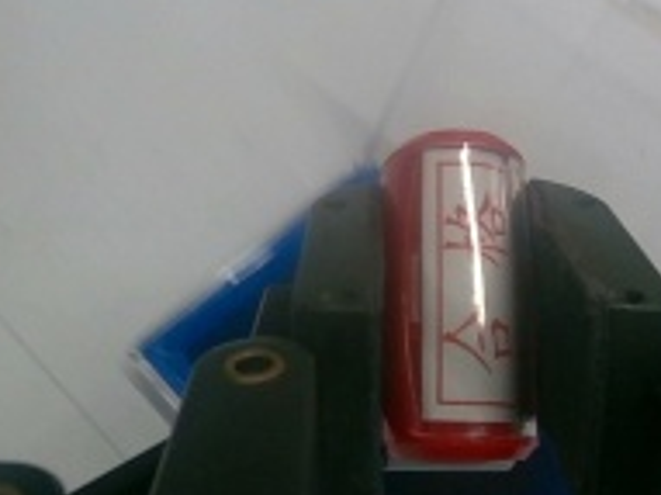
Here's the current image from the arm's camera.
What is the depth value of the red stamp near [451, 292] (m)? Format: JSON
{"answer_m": 0.091}
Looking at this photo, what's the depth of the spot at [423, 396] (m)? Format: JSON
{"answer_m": 0.088}
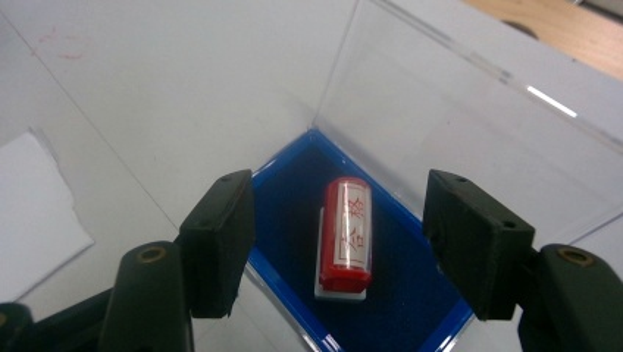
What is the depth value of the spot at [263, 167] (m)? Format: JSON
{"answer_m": 0.189}
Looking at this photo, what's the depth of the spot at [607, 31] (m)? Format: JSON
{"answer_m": 0.288}
